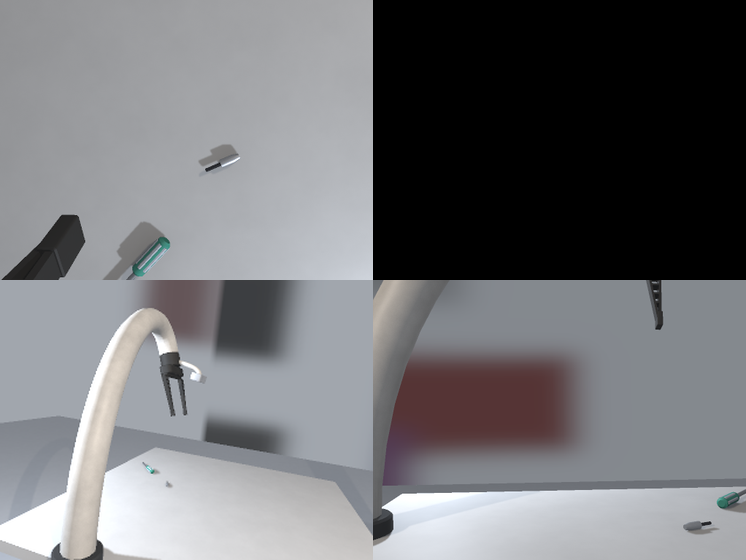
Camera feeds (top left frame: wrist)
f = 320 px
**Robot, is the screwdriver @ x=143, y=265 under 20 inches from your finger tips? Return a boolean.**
True

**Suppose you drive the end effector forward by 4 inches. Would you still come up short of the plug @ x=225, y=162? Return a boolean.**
True

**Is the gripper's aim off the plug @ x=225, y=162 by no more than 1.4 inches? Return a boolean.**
False

